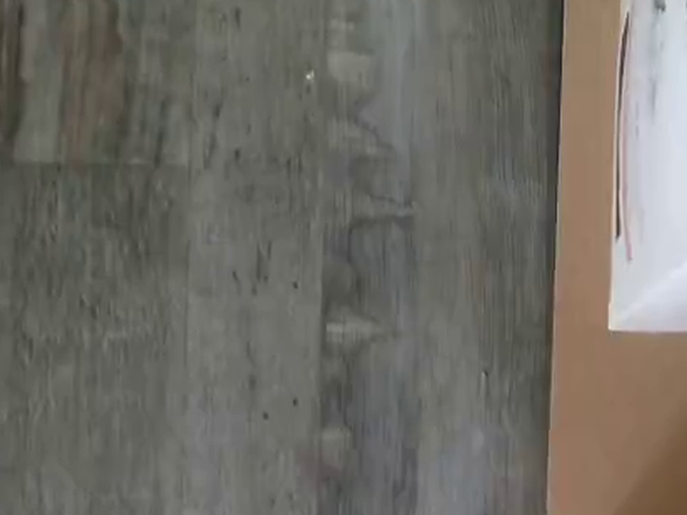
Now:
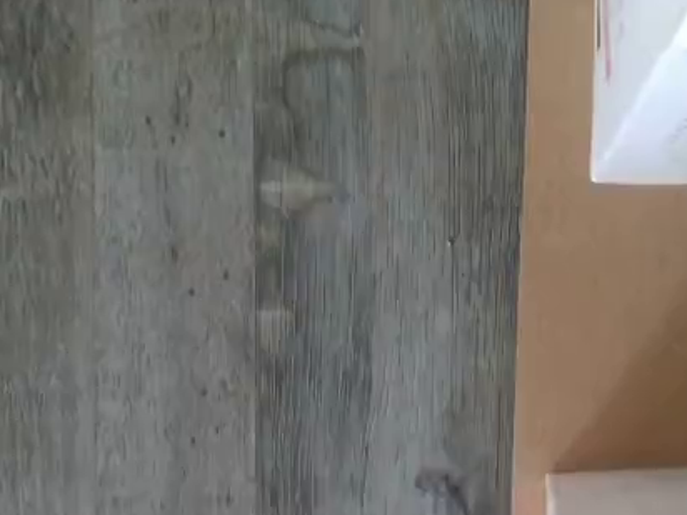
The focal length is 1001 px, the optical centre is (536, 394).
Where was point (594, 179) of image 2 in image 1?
[611, 327]
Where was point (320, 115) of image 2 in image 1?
[378, 269]
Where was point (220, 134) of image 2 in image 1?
[294, 285]
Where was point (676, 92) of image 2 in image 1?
[683, 287]
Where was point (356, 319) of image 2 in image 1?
[404, 437]
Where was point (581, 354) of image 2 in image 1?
[601, 469]
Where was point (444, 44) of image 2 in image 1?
[481, 211]
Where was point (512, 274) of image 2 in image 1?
[537, 399]
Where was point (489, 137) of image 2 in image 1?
[517, 286]
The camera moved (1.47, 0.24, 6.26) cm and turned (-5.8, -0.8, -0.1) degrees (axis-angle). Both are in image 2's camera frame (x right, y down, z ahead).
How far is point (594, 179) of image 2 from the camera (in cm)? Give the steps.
Match in image 1: (611, 327)
Lens distortion: small
Corrected for the turn = (611, 327) rotated by (5.8, 0.8, 0.1) degrees = (626, 224)
Disparity in y = 224 - 179 = 45 px
Pixels from centre = 224 - 394 = -170 px
Depth = (focal length × move down - pixels from centre × move ahead) / disparity = (1001 × 0.24 - (-170) × 6.26) / 45 = (240.24 - (-1064.2)) / 45 = 1304.44 / 45 = 29.0 cm
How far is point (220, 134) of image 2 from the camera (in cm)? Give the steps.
Match in image 1: (294, 285)
Lens distortion: small
Corrected for the turn = (294, 285) rotated by (5.8, 0.8, 0.1) degrees = (305, 181)
Disparity in x = 305 - 220 = 85 px
Pixels from centre = 305 - 536 = -231 px
Depth = (focal length × move right - pixels from centre × move ahead) / disparity = (1001 × 1.47 - (-231) × 6.26) / 85 = (1471.47 - (-1446.06)) / 85 = 2917.53 / 85 = 34.3 cm
